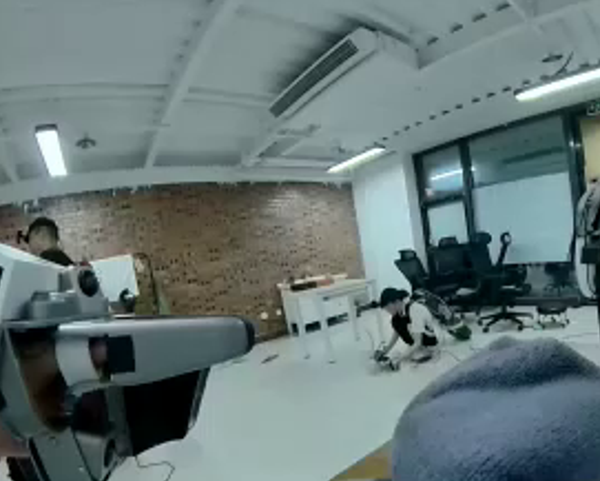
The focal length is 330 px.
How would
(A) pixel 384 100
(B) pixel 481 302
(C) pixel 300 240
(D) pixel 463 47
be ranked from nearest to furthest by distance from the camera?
(D) pixel 463 47, (B) pixel 481 302, (A) pixel 384 100, (C) pixel 300 240

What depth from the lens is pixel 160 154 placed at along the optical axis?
4.78 m

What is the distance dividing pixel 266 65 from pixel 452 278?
11.147ft

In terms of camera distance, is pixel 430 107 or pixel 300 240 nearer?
pixel 430 107

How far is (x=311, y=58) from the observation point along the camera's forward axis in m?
3.29

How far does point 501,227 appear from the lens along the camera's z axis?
13.882ft

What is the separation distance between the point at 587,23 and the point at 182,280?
5.45 meters

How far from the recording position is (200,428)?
2444mm

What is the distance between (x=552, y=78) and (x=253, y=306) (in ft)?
15.73

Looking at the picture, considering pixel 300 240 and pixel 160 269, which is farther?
pixel 300 240

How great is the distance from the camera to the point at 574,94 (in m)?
3.09

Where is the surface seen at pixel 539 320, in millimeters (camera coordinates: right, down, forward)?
(2471, 771, 2843)

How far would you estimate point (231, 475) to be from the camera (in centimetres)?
170.7

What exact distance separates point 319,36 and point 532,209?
10.882 ft

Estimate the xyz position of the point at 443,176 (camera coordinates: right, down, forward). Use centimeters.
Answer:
(217.7, -109.5, 505.1)

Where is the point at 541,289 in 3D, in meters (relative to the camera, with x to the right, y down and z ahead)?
(3.221, 0.551, 3.732)

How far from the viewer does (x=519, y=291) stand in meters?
2.98

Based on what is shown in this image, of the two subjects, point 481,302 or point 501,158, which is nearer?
point 481,302

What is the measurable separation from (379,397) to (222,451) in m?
1.14

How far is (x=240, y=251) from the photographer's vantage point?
532.3 centimetres

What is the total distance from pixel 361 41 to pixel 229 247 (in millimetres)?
3477

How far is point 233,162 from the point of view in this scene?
5543mm

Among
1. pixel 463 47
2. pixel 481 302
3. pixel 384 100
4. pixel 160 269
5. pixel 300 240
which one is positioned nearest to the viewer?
pixel 463 47
